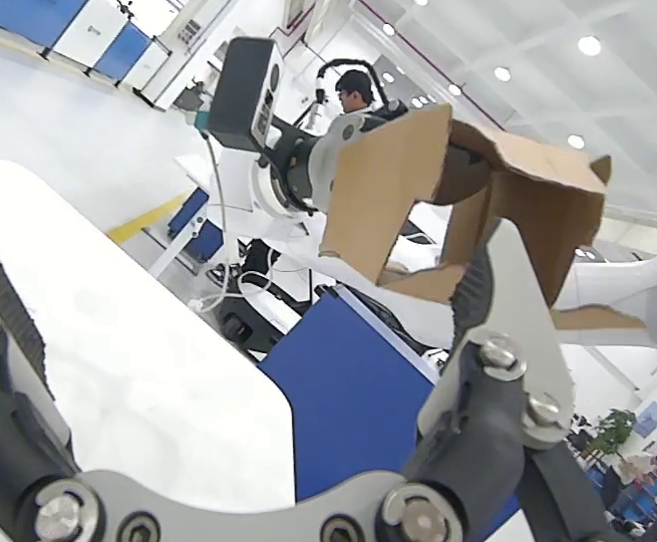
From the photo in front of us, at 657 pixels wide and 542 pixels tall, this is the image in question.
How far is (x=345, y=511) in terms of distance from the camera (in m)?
0.07

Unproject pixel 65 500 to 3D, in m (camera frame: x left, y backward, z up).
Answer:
(0.033, -0.060, -0.030)

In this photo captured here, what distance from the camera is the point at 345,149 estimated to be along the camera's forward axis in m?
0.32

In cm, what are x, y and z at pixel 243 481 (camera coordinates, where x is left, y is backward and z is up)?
(9.2, -53.5, -22.4)

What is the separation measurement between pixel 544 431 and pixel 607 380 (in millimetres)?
7137

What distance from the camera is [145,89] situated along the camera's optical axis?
6273 millimetres

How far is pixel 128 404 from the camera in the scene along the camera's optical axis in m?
0.47

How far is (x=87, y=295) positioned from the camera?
56.2 cm

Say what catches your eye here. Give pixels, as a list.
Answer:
- carton (517, 192)

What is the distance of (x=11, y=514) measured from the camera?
0.199 feet

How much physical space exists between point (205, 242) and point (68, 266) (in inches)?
113.79

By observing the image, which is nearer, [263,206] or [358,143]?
[358,143]

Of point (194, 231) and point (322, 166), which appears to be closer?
point (322, 166)

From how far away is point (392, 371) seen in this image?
3.990ft

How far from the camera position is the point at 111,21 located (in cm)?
508.6

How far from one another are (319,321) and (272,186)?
2.912ft

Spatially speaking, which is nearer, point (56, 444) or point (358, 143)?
point (56, 444)

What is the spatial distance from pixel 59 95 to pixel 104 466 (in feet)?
15.24
